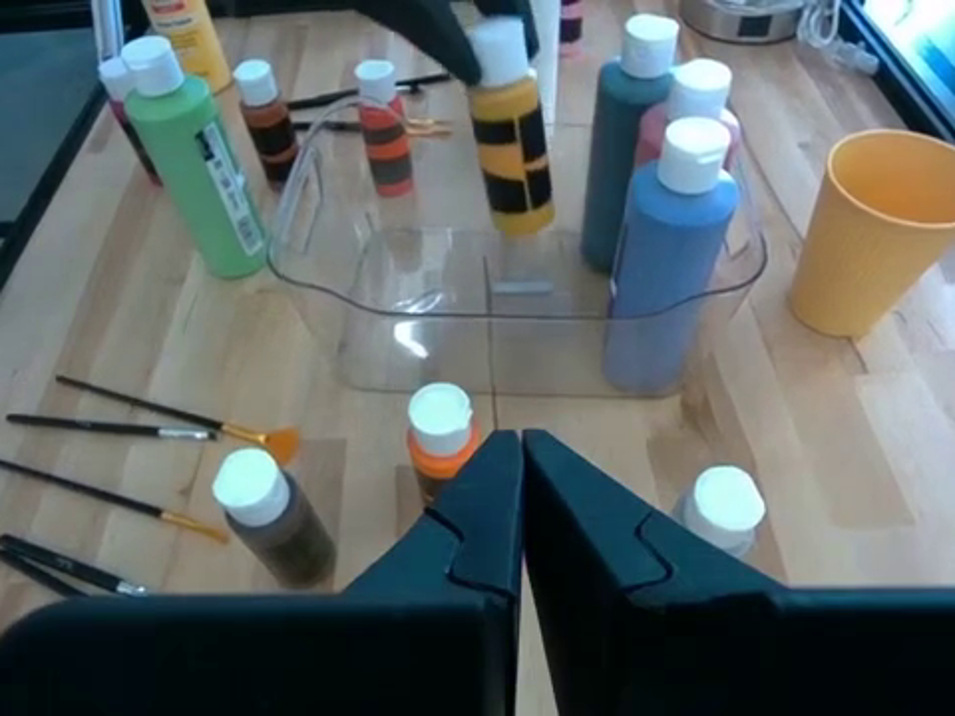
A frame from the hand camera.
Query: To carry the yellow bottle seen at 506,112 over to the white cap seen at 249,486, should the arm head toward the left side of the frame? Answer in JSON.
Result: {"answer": "yes"}
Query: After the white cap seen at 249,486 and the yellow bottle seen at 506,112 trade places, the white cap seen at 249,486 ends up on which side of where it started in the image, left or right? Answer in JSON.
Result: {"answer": "right"}
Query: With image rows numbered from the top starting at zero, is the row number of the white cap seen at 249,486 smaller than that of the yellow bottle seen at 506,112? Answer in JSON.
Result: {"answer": "no"}
